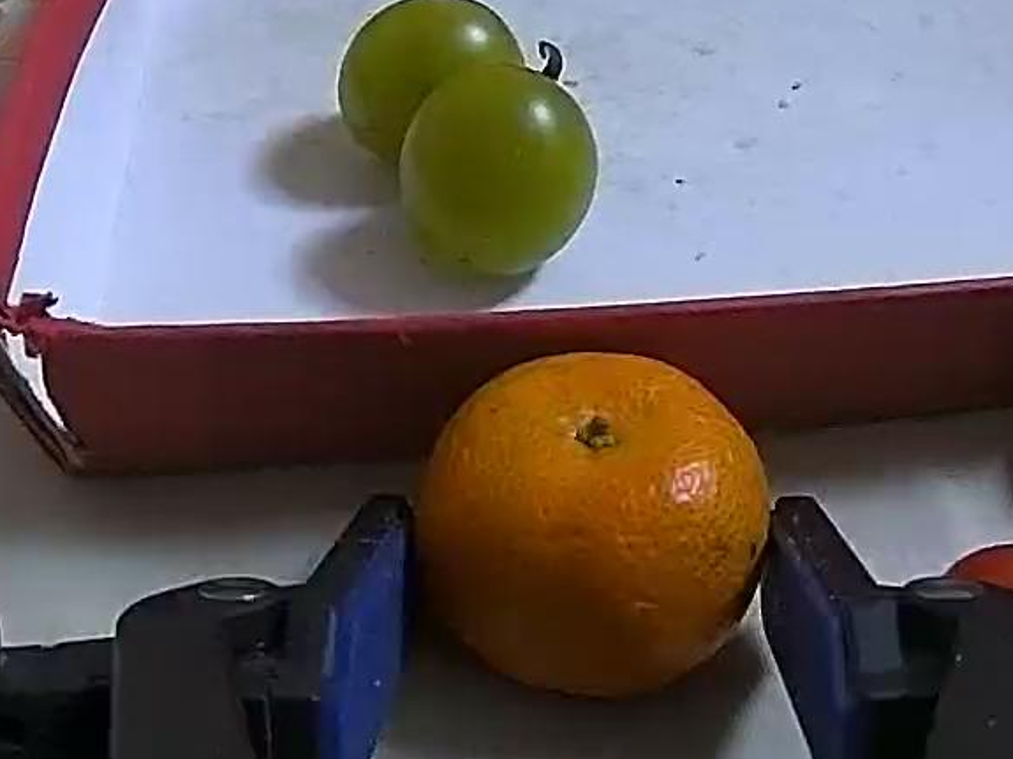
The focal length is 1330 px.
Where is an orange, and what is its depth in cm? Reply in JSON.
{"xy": [591, 522], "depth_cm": 13.7}
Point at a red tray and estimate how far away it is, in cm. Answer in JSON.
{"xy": [777, 358], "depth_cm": 18.8}
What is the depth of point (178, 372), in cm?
16.6
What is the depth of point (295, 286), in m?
0.223
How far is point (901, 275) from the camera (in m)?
0.241
